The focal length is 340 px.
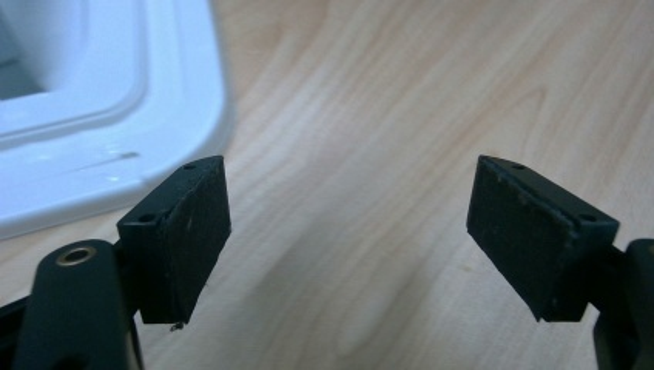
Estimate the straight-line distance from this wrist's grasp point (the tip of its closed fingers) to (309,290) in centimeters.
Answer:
3.9

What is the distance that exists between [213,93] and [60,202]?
2.78 inches

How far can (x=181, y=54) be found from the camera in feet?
0.520

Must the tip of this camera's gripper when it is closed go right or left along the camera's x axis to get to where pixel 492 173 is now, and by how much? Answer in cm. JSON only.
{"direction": "right", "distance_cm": 3.5}

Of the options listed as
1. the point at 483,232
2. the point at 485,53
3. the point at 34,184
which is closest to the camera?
the point at 483,232

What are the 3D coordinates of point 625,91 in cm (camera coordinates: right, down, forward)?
(14.5, -4.5, 16.1)

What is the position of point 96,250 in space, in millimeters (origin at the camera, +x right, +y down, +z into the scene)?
(-46, 13, 66)

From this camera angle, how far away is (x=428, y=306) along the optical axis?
0.116m

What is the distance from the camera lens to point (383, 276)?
0.121m

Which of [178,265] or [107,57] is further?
[107,57]

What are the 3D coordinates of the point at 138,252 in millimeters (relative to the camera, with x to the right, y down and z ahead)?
(-38, 13, 67)

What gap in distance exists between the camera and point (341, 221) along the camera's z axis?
130mm

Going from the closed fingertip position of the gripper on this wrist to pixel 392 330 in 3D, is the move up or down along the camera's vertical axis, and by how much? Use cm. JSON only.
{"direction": "down", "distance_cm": 4.7}

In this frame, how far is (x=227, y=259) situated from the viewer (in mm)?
123

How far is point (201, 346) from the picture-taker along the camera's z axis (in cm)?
11.0

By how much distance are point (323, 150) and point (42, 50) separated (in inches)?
5.65

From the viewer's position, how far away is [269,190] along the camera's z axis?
13.6 cm

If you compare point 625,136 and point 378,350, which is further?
point 625,136

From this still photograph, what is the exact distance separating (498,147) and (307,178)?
0.085 meters

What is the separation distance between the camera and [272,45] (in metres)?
0.174

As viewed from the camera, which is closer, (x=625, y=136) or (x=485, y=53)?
(x=625, y=136)

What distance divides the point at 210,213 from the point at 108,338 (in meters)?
0.043

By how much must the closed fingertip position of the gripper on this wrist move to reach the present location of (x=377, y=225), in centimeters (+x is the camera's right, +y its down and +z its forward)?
(0.9, 1.4, 1.8)

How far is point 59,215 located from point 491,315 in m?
0.161

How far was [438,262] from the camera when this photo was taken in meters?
0.123

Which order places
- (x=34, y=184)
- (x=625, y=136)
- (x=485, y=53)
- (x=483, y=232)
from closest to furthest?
(x=483, y=232) → (x=34, y=184) → (x=625, y=136) → (x=485, y=53)

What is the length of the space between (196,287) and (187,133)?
0.075 meters
